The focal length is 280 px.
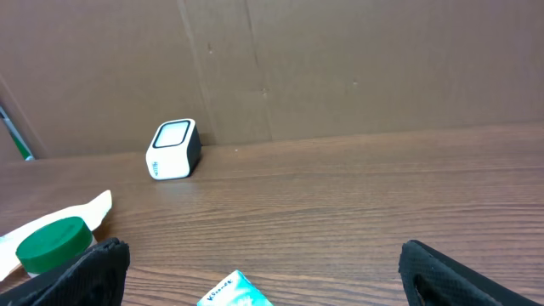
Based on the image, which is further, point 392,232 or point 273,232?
point 273,232

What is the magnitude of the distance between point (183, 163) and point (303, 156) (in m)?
0.24

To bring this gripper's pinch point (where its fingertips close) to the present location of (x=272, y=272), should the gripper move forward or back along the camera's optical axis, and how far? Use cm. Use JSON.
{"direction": "forward", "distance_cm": 22.1}

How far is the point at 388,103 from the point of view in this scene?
566mm

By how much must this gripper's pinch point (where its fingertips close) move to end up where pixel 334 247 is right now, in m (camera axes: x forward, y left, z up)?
(0.238, -0.079, -0.081)

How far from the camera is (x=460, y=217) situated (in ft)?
1.11

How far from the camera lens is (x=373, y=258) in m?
0.31

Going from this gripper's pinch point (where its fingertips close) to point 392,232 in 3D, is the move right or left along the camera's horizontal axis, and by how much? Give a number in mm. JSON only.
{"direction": "right", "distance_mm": 151}

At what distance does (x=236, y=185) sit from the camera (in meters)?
0.50

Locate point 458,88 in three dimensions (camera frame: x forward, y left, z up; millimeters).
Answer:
(525, -363, 121)

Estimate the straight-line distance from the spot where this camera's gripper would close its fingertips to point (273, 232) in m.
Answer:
0.29

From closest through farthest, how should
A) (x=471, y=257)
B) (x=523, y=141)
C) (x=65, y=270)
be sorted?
(x=65, y=270) < (x=471, y=257) < (x=523, y=141)

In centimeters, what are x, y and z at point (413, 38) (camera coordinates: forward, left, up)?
(50.4, -26.5, 20.8)

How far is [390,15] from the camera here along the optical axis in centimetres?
49.6

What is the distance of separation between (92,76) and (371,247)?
0.75 meters

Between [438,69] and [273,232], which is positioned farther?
[438,69]

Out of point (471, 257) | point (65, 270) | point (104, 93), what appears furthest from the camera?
point (104, 93)

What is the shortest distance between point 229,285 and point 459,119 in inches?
21.30

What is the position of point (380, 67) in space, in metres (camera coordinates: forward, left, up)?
(0.540, -0.218, 0.165)

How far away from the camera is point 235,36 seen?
1.882ft

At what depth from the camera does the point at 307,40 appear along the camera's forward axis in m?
0.55

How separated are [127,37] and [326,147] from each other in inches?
20.27

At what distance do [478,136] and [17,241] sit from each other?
30.87 inches

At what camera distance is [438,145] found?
50.6 centimetres

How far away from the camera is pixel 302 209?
0.41 meters

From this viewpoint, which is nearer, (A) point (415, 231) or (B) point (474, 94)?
(A) point (415, 231)

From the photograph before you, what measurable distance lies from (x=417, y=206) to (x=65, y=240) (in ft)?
1.41
